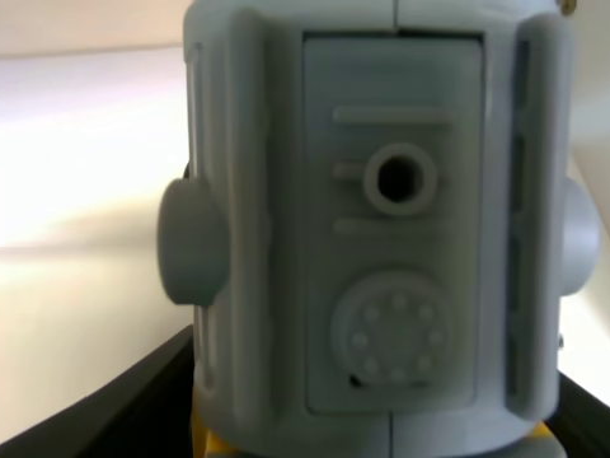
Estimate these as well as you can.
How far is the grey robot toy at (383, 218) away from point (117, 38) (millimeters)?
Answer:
191 mm
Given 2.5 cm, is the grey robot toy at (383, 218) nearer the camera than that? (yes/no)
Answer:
no
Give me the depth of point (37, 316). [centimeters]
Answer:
13.6 cm
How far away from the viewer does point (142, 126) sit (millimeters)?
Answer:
174 mm
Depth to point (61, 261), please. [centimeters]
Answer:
14.6 cm
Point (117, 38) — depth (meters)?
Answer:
0.195 m
